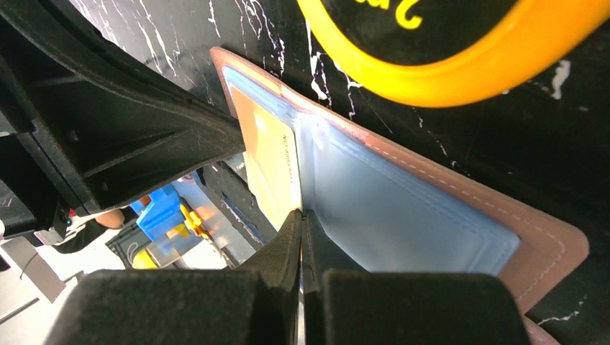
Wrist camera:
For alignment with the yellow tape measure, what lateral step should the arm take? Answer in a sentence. The side offset from the fingertips to the yellow tape measure works out to 0.026 m to the right.
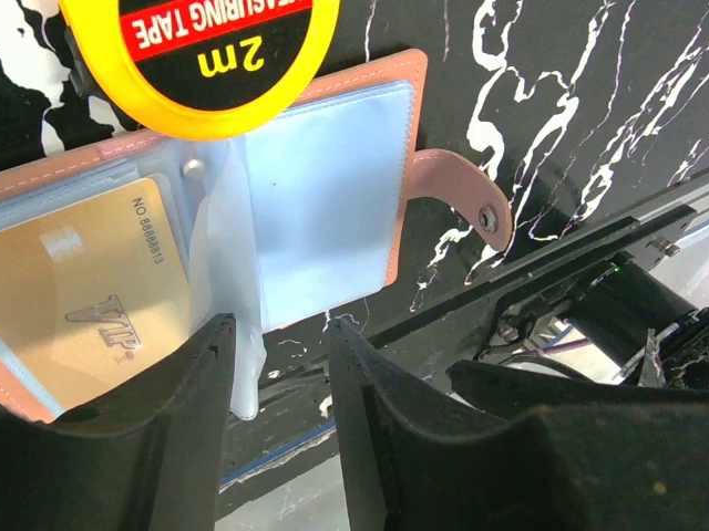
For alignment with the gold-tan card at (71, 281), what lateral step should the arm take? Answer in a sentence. The side offset from the fingertips to the gold-tan card at (71, 281) works out to 0.057 m to the left.
